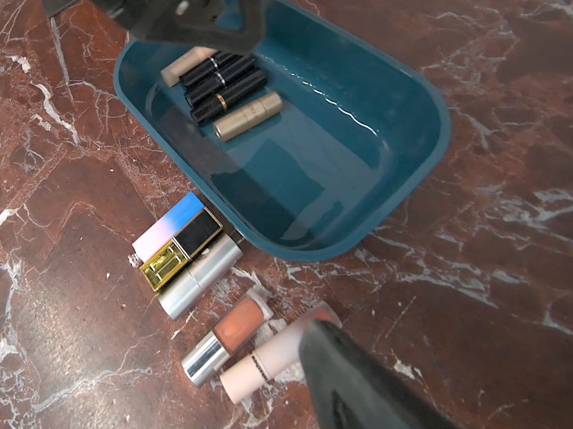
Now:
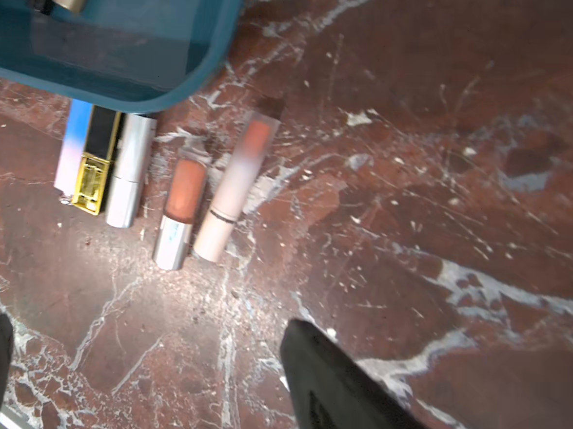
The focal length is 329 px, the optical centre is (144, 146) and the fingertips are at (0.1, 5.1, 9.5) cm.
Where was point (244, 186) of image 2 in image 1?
[290, 358]
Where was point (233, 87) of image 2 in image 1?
[313, 274]
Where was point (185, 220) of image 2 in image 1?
[227, 349]
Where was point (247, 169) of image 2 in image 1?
[300, 345]
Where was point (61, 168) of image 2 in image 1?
[147, 235]
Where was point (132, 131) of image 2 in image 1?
[221, 250]
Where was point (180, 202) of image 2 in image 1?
[230, 331]
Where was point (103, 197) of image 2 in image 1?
[168, 281]
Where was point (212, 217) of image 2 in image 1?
[251, 363]
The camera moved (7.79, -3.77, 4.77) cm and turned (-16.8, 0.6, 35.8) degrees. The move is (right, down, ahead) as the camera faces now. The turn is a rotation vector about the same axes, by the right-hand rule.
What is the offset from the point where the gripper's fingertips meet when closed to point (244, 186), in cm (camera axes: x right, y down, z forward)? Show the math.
Match in image 1: (290, 358)
Lens distortion: small, but non-square pixels can throw off triangulation
Estimated depth: about 20.0 cm
Right of the camera = (x - centre x) * depth / focal length = (244 - 144) * 20.0 / 329 = 6.1 cm
Down from the camera = (y - centre y) * depth / focal length = (186 - 146) * 20.0 / 329 = 2.4 cm
From the fingertips = (right, down, depth) - fingertips = (6.1, 2.4, 20.0) - (0.1, 5.1, 9.5) = (6.0, -2.7, 10.5) cm
Between the fingers? no
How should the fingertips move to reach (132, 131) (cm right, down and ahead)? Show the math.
Match in image 1: (221, 250)
Lens distortion: small
With the camera's turn undone = (221, 250) rotated by (16.8, -0.6, -35.8) degrees = (232, 95)
Shift in x = 232 - 132 = 100 px
Pixels from centre = 232 - 144 = 88 px
Depth = (focal length * move right - pixels from centre * move ahead) / shift = (329 * 7.79 - 88 * 4.77) / 100 = (2562.91 - 419.76) / 100 = 2143.15 / 100 = 21.4 cm
Right of the camera = (x - centre x) * depth / focal length = (132 - 144) * 21.4 / 329 = -0.8 cm
Down from the camera = (y - centre y) * depth / focal length = (131 - 146) * 21.4 / 329 = -1.0 cm
From the fingertips = (right, down, depth) - fingertips = (-0.8, -1.0, 21.4) - (0.1, 5.1, 9.5) = (-0.9, -6.1, 11.9) cm
Between the fingers? no
